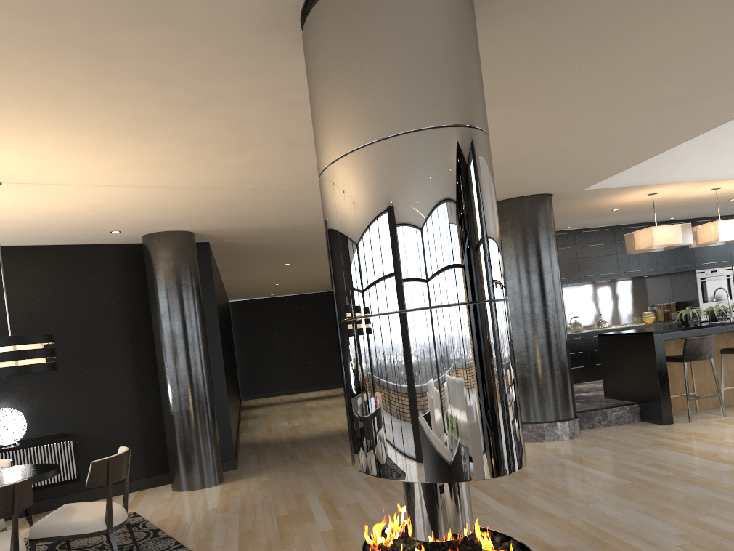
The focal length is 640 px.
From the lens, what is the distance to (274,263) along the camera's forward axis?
10.5 m

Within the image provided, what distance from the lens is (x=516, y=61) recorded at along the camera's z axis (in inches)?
136

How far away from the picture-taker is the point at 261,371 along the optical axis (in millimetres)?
17453

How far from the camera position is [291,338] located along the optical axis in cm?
1771

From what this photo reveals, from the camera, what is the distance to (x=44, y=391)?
653 centimetres

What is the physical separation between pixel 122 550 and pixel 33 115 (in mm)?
3141

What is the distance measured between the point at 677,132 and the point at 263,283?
9736 millimetres

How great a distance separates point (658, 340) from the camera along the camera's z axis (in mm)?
7243

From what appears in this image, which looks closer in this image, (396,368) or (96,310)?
(396,368)

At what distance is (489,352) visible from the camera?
214 cm

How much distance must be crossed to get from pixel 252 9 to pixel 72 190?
2851 millimetres

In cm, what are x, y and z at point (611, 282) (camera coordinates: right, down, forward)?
(434, 13, 1140)

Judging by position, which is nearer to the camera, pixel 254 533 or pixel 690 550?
pixel 690 550

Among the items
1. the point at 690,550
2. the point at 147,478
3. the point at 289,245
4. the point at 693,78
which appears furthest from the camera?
the point at 289,245

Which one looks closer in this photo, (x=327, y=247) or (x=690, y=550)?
(x=327, y=247)

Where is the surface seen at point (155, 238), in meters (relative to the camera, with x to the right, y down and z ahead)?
(-2.22, -0.39, 6.79)

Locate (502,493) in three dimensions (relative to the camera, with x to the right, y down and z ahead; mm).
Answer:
(1107, 1776, 5103)

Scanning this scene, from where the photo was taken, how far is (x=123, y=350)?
7.02 m

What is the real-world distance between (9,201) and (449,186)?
410 centimetres

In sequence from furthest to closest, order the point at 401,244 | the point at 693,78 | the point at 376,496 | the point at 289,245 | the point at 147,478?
the point at 289,245 > the point at 147,478 > the point at 376,496 > the point at 693,78 > the point at 401,244

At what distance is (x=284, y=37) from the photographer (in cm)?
288

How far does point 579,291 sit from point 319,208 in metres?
6.36

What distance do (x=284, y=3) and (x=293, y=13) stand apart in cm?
8
